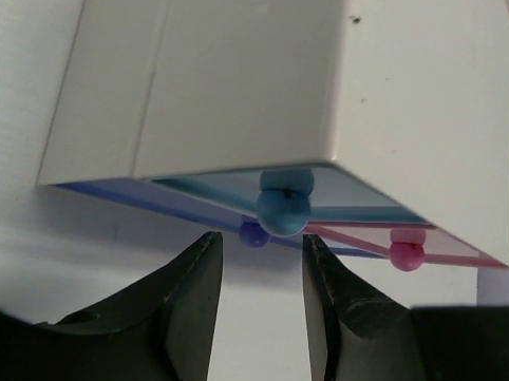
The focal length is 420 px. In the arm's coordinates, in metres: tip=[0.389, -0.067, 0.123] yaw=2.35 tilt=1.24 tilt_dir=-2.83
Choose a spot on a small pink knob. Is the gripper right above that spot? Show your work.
Small pink knob: pixel (407, 255)
Spot straight below the gripper: (261, 242)
Gap right in the image ~ 0.106 m
Gap up in the image ~ -0.006 m
Image right, in the arm's axes = (cos(yaw), sin(yaw)) = (cos(2.35), sin(2.35)) = (-0.703, 0.711)
Image up, in the arm's axes = (-sin(yaw), cos(yaw)) = (-0.711, -0.703)
Move = gap right * image right + gap up * image up = 0.106 * (-0.703, 0.711) + (-0.006) * (-0.711, -0.703) = (-0.070, 0.080) m
Goal = tip + move = (0.389, -0.067) + (-0.070, 0.080) = (0.319, 0.013) m
Distance to move = sqrt((-0.070)**2 + 0.080**2) = 0.106 m
Lined up (within 0.02 m)? 0.106 >= 0.02, so no
